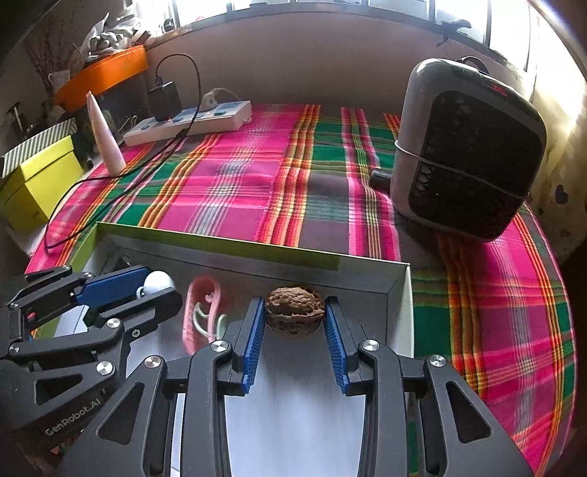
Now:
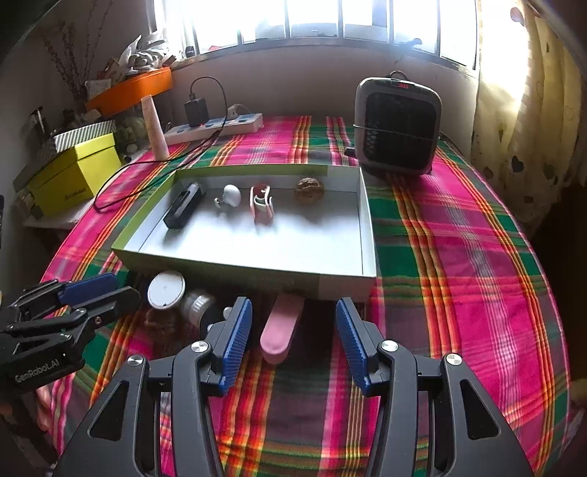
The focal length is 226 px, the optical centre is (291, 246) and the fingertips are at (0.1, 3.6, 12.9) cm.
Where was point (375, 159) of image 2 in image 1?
[427, 216]
